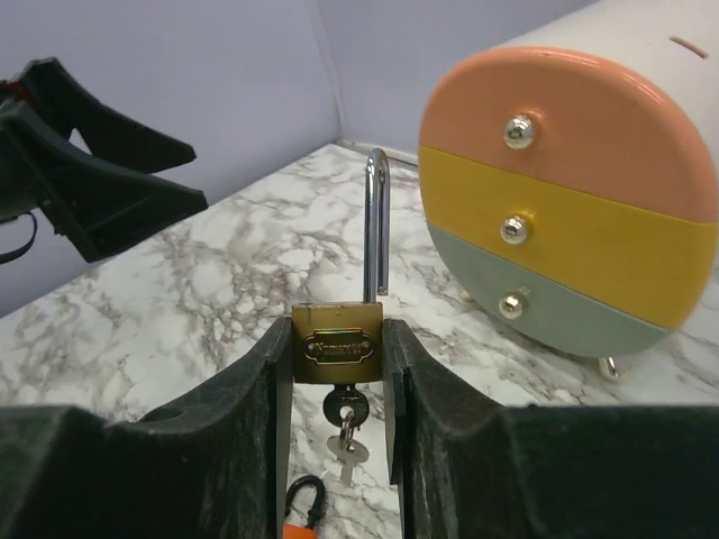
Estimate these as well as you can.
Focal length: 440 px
Between the surface at (80, 167) and the surface at (466, 474), the one closer to the camera is the surface at (466, 474).
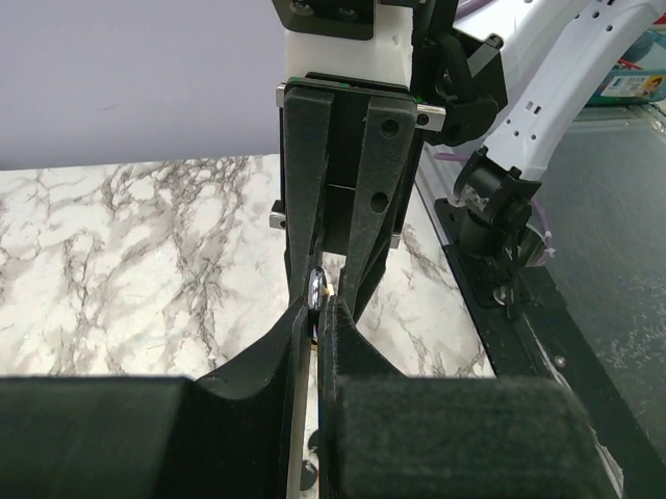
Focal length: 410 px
Between the surface at (88, 348) and the surface at (259, 22), the one closer to the camera is the surface at (88, 348).
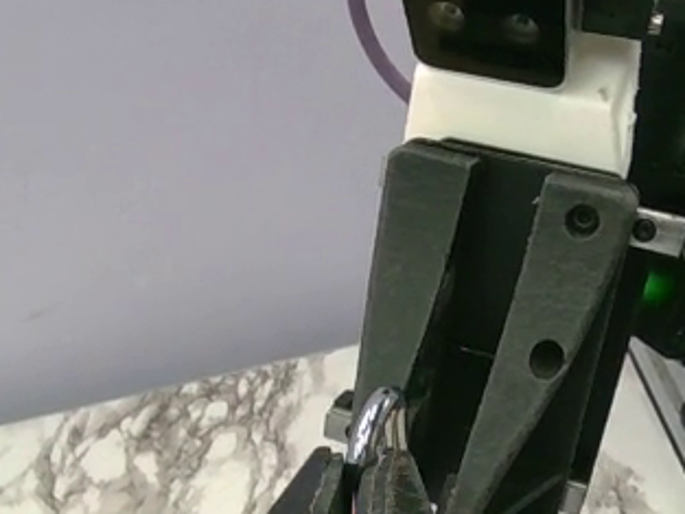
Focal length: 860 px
Between the surface at (298, 346) and the surface at (572, 114), the one closer to the camera is the surface at (572, 114).
